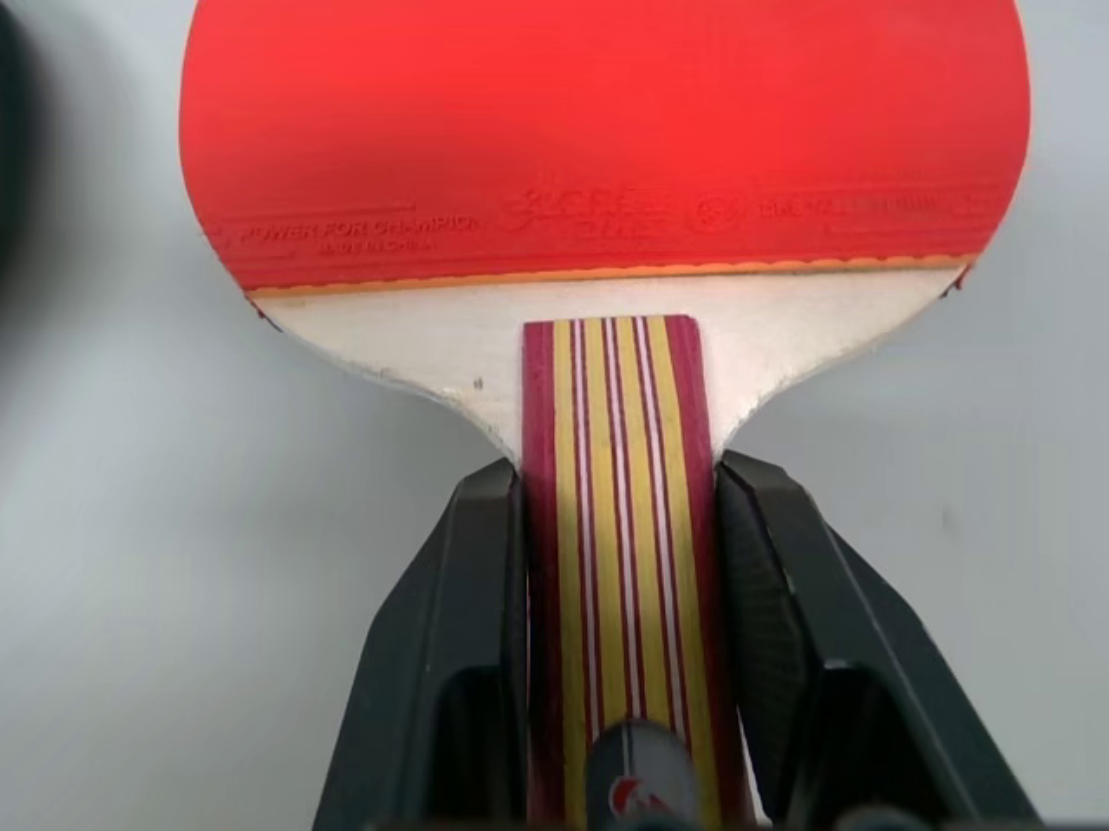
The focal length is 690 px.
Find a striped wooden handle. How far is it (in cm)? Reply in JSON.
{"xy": [617, 454], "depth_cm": 8.2}
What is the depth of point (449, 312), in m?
0.097
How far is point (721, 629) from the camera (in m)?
0.076
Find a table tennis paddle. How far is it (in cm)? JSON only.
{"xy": [591, 224], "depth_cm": 10.0}
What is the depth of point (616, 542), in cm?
7.7
